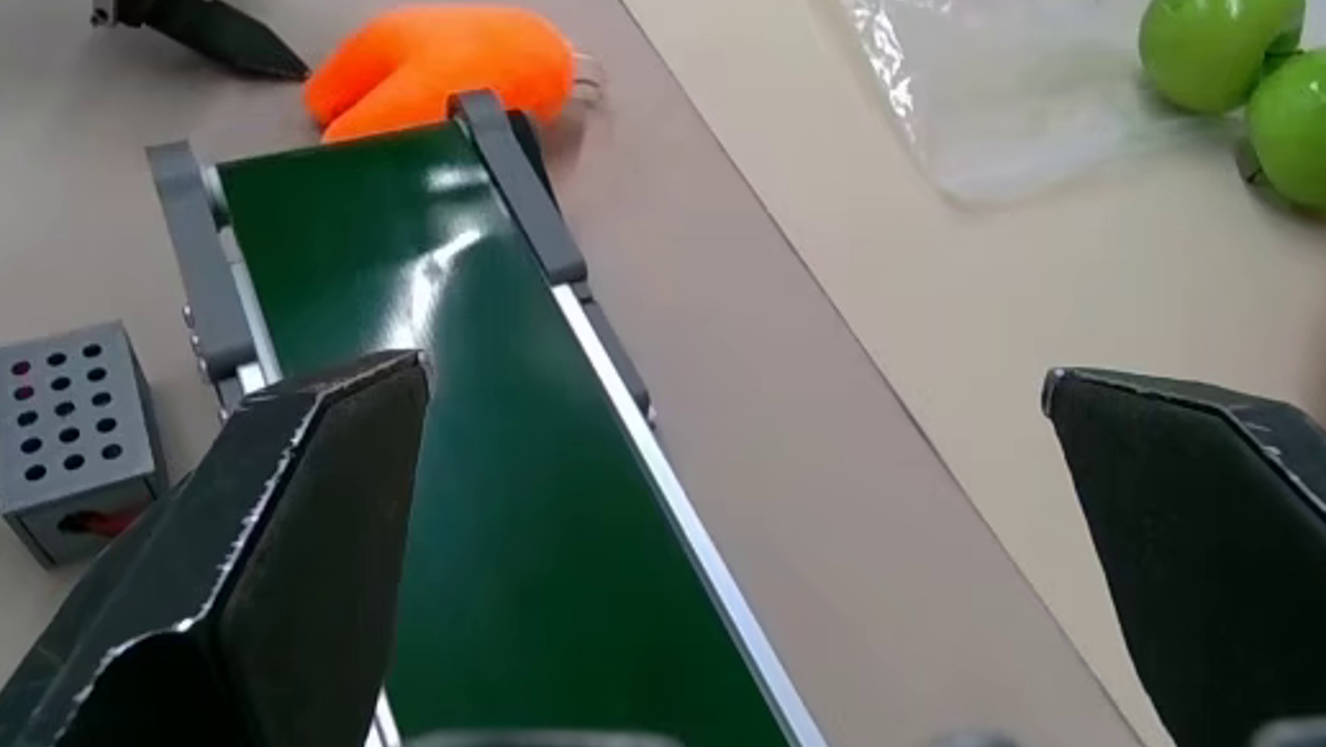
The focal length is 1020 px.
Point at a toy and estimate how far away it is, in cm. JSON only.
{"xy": [396, 73], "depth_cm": 39.1}
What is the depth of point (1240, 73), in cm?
46.9
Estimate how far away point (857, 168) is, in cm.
45.2
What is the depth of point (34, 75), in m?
0.412
